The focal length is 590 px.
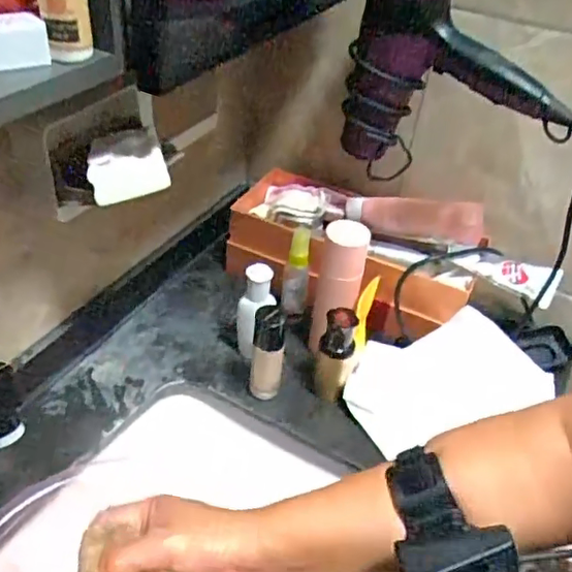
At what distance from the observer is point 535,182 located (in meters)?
0.688

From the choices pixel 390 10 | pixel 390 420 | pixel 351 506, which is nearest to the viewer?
pixel 351 506

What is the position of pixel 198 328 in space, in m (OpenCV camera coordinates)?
(-0.106, 0.052, 0.711)

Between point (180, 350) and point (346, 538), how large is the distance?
356 mm

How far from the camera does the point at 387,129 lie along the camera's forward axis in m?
0.670

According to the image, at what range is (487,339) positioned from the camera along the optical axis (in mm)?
674

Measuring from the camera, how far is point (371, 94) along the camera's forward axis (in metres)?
0.629

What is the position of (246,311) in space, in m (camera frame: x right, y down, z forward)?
(-0.045, 0.028, 0.656)

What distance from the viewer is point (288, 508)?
405 millimetres

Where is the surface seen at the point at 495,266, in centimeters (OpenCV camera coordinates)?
(24.0, -2.2, 68.4)

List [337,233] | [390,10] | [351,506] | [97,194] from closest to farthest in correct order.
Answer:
1. [351,506]
2. [97,194]
3. [390,10]
4. [337,233]

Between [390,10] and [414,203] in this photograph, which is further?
[414,203]

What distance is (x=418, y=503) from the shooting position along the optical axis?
381 millimetres

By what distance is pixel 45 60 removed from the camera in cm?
37.4

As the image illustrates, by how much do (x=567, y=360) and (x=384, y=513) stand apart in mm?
437

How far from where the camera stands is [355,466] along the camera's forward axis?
23.94 inches

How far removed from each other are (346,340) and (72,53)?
1.217ft

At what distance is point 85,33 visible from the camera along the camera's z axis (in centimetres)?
37.3

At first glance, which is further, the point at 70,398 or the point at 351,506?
the point at 70,398

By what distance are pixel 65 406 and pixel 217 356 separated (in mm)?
176

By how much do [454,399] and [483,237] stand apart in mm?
201

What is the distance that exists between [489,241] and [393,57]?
26.8 cm

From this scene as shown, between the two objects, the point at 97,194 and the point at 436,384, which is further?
the point at 436,384
